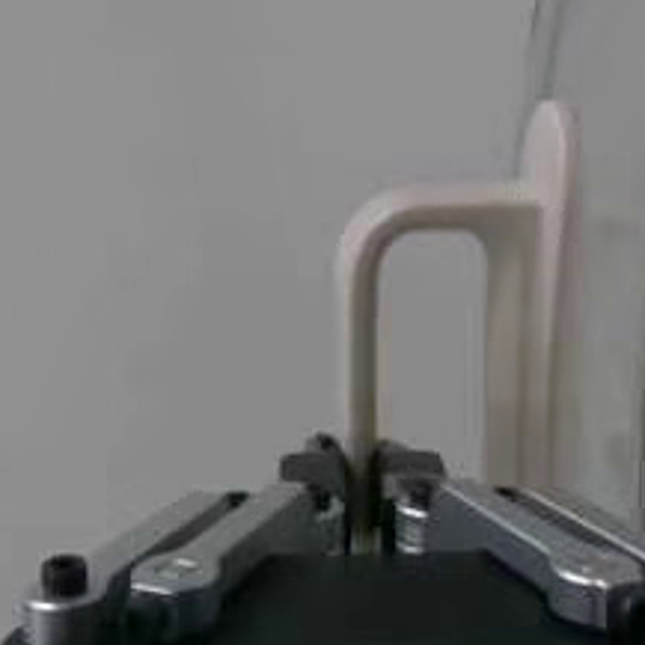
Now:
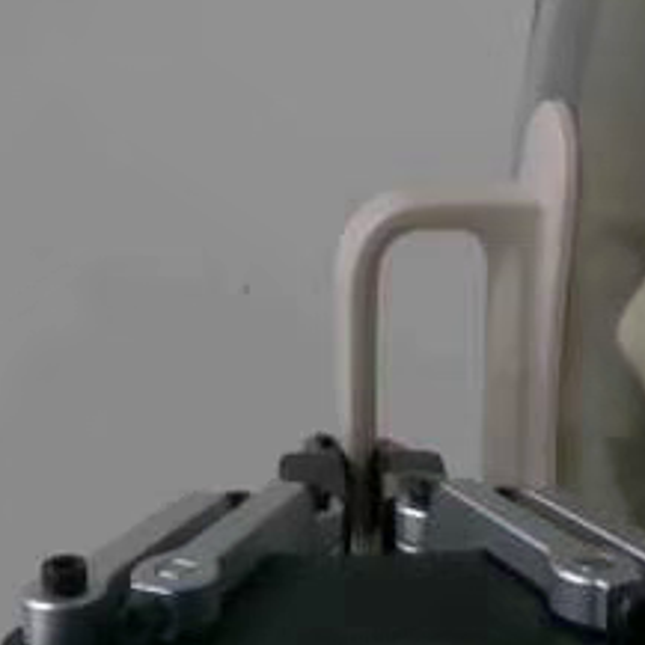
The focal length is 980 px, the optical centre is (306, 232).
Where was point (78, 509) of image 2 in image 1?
[163, 484]
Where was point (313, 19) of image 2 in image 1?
[457, 41]
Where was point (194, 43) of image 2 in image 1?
[341, 49]
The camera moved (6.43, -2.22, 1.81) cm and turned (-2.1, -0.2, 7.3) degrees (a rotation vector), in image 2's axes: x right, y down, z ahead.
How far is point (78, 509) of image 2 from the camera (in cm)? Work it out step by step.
Match in image 1: (163, 484)
Lens distortion: small
With the camera's turn undone = (163, 484) rotated by (2.1, 0.2, -7.3) degrees = (198, 462)
Disparity in x = 198 - 78 = 120 px
Pixels from centre = 198 - 306 = -108 px
Depth = (focal length * move right - pixels from centre * move ahead) / disparity = (980 * 6.43 - (-108) * 1.81) / 120 = (6301.4 - (-195.48)) / 120 = 6496.88 / 120 = 54.1 cm
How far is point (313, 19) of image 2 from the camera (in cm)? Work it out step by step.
Match in image 1: (457, 41)
Lens distortion: small
With the camera's turn undone = (457, 41) rotated by (2.1, 0.2, -7.3) degrees = (434, -15)
Disparity in x = 434 - 313 = 121 px
Pixels from centre = 434 - 306 = 128 px
Depth = (focal length * move right - pixels from centre * move ahead) / disparity = (980 * 6.43 - 128 * 1.81) / 121 = (6301.4 - 231.68) / 121 = 6069.72 / 121 = 50.2 cm
